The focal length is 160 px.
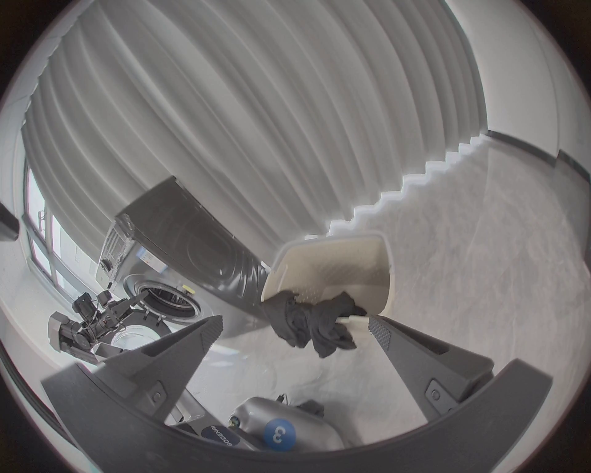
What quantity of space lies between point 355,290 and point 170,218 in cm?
84.3

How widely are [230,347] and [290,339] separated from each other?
0.667 metres

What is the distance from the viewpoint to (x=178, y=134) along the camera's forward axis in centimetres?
58.1

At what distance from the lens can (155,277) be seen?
0.476 metres

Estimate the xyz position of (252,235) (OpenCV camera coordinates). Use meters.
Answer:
(-0.261, -0.003, 0.956)

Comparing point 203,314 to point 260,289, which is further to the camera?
point 260,289

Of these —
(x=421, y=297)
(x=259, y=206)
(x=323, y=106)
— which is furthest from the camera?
(x=259, y=206)

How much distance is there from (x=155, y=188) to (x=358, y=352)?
3.390ft

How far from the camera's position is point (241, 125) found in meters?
0.606

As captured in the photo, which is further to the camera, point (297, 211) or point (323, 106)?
point (297, 211)

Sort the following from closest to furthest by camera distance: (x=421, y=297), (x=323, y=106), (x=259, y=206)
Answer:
(x=421, y=297)
(x=323, y=106)
(x=259, y=206)

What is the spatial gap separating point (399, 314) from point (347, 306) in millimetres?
315

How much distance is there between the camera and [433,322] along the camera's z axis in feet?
1.385

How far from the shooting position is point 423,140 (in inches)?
28.98

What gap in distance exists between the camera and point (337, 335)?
0.364m

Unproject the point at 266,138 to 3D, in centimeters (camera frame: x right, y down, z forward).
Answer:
(-13.1, -43.2, 63.1)

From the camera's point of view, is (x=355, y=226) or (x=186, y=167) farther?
(x=355, y=226)

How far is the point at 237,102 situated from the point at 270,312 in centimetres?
79.0

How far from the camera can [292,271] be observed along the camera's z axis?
0.618 m

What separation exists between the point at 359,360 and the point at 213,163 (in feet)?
3.417

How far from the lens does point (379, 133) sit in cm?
69.1

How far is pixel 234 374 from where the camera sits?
673mm

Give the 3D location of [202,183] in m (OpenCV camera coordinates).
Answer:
(-0.474, -0.266, 0.722)
